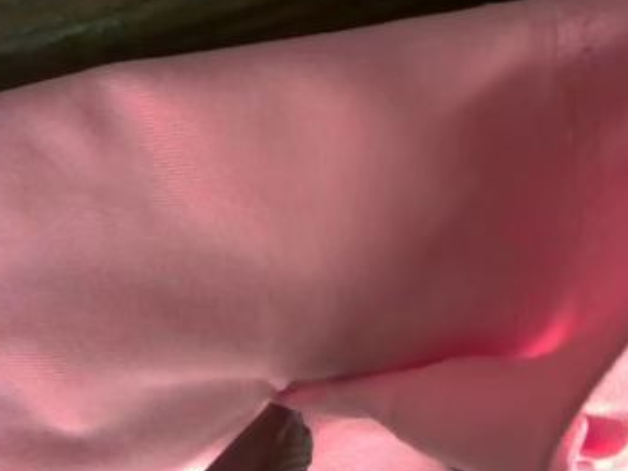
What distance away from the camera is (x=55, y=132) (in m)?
0.078

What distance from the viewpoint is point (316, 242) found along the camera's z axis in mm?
80

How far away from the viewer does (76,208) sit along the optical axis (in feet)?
0.273

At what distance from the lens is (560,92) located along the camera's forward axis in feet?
0.209

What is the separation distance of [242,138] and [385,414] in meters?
0.044

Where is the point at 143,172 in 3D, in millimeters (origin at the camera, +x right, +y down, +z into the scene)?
(-22, -8, 79)

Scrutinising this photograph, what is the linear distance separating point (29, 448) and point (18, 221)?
4.3cm

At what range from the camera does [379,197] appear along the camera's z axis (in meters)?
0.075

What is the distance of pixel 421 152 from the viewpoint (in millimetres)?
71

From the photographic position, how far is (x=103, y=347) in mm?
93

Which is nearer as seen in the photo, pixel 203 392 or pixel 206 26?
pixel 206 26

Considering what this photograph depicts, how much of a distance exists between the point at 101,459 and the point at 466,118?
0.274ft

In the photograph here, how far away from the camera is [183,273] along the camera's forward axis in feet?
0.280

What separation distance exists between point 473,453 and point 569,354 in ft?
0.060

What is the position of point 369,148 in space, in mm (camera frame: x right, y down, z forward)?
(7, -11, 72)

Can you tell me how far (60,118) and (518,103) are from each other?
5.7cm

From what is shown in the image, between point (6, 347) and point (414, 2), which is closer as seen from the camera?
point (414, 2)

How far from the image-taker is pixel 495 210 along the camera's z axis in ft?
0.239

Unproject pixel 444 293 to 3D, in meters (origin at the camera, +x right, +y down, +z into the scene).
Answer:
(0.018, 0.008, 0.080)

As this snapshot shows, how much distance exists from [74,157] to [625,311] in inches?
2.92

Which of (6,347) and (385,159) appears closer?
(385,159)
